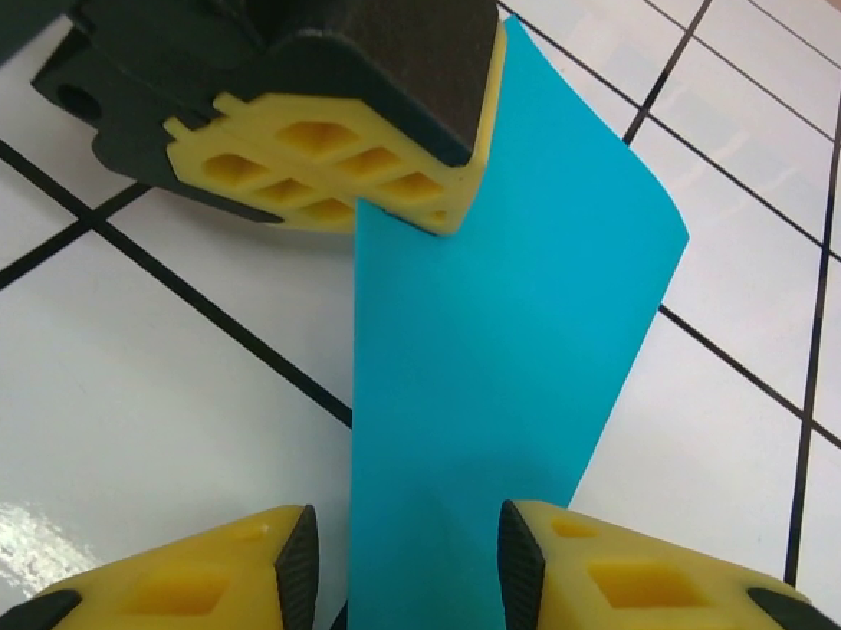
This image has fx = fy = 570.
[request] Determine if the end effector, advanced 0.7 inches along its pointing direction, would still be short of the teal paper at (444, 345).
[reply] yes
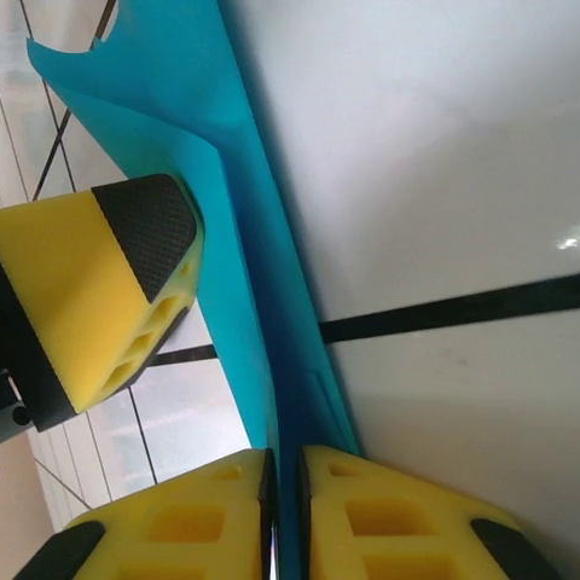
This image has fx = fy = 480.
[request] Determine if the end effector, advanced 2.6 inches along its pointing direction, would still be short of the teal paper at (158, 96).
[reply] no
